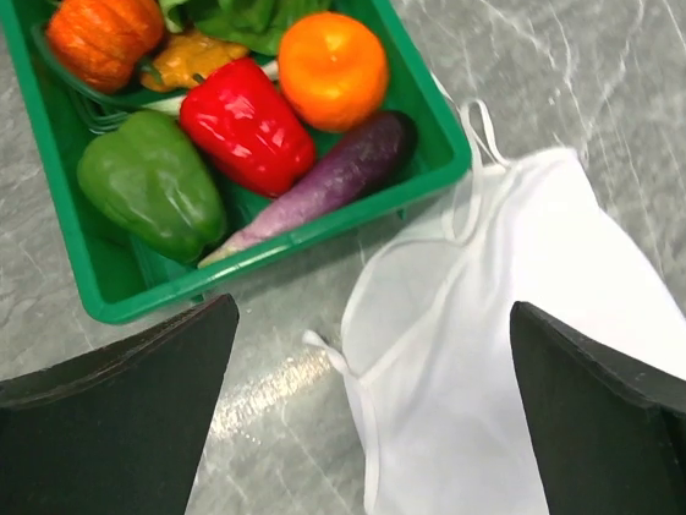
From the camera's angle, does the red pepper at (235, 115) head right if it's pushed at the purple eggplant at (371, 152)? yes
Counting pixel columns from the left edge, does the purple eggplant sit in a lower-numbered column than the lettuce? no
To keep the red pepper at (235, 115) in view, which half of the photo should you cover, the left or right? right
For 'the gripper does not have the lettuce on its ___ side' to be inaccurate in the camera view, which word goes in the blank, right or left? left
